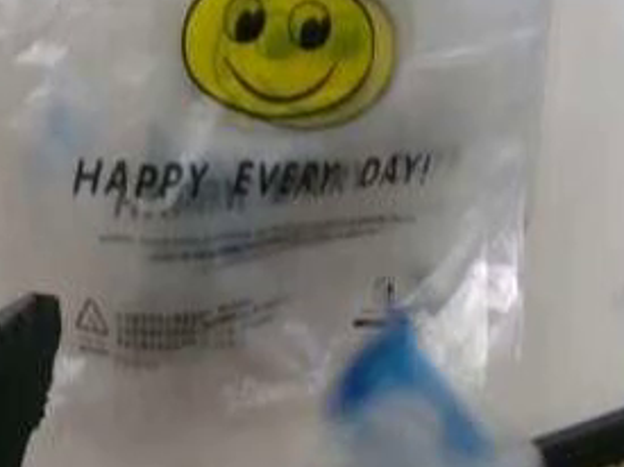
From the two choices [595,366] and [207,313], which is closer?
[207,313]

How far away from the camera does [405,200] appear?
0.468m

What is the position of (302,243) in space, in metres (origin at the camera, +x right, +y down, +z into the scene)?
(-0.006, 0.005, 0.442)

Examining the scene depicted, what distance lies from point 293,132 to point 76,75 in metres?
0.119

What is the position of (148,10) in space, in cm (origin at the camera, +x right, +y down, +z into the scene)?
(-8.1, -8.2, 37.1)

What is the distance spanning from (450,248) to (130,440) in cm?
23.5

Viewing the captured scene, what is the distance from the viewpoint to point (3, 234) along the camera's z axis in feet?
1.252

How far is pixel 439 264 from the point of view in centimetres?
49.4

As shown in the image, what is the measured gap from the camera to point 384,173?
1.491 ft

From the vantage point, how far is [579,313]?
0.640 m

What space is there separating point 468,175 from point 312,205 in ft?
0.373

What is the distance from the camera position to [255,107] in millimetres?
405

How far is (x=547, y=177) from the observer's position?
22.33 inches

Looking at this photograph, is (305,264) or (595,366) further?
(595,366)

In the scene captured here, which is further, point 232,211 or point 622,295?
point 622,295

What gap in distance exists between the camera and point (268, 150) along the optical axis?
415 millimetres

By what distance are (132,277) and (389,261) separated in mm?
164

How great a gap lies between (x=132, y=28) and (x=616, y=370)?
521 millimetres

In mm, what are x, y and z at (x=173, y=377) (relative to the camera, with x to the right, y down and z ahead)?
(-81, 64, 430)

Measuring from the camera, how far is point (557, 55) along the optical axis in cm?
52.9

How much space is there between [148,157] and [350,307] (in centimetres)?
15.2
